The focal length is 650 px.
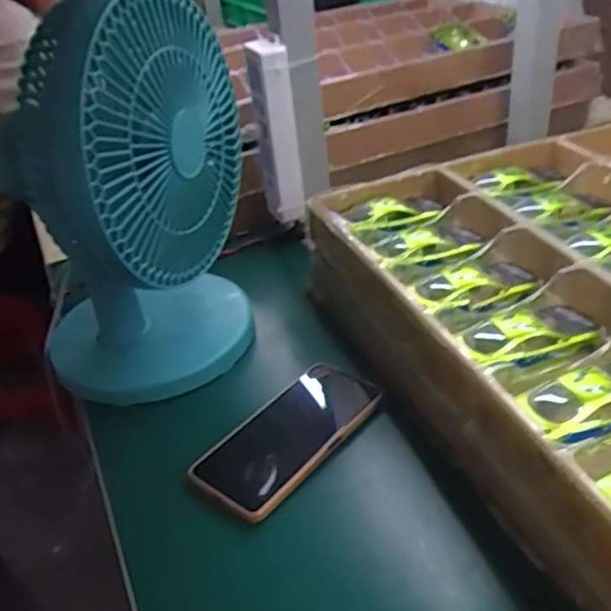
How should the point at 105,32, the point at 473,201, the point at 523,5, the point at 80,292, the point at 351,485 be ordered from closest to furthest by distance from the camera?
the point at 105,32 < the point at 351,485 < the point at 473,201 < the point at 80,292 < the point at 523,5

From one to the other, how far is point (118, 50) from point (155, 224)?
0.123 metres

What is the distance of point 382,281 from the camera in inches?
21.47

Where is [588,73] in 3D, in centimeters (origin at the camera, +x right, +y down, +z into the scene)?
(41.9, -34.4, 96.8)

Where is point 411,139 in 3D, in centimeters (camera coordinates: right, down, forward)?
(14.3, -22.3, 88.6)

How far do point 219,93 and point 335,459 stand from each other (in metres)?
0.331

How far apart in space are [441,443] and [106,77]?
1.163ft

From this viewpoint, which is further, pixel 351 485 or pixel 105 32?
pixel 351 485

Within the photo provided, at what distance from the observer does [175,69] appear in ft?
1.725

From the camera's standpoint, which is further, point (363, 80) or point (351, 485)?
point (363, 80)

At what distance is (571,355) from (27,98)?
428 mm

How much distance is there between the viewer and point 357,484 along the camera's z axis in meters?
0.483

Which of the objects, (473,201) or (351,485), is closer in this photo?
(351,485)

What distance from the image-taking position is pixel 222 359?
603 millimetres

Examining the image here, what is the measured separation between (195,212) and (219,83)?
4.69 inches

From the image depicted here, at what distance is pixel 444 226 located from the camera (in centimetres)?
65.3

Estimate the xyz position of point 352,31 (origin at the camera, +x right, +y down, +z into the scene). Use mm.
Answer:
(82, -472, 1145)

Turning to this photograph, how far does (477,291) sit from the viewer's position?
0.544 meters

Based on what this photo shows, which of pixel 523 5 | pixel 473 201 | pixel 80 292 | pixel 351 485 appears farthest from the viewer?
pixel 523 5

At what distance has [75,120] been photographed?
43.9 centimetres

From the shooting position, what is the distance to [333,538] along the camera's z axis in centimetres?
45.0

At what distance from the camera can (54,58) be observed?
443 mm

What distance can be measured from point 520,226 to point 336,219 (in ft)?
0.552
